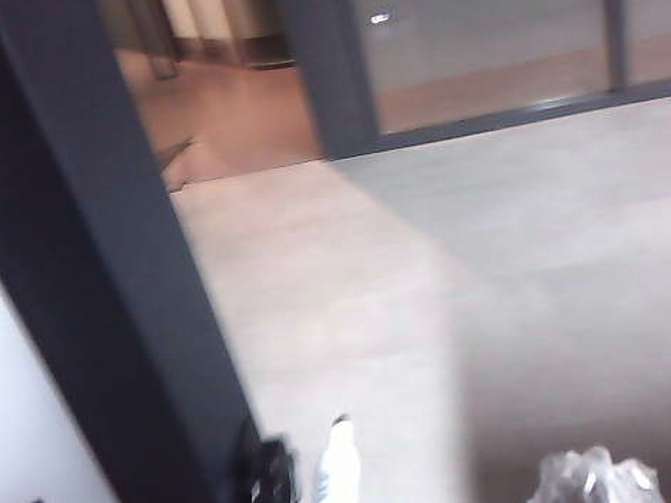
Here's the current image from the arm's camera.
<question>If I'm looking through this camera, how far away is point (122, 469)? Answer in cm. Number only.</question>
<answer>15.9</answer>
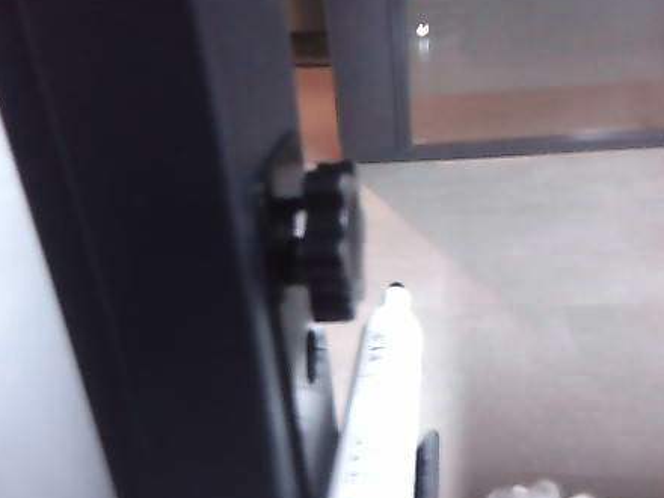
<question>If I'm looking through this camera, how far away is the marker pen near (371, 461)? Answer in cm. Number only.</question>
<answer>11.7</answer>
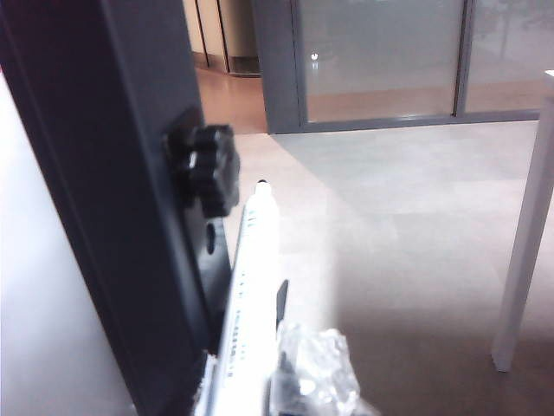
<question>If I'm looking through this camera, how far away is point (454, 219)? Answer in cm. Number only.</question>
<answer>173.1</answer>
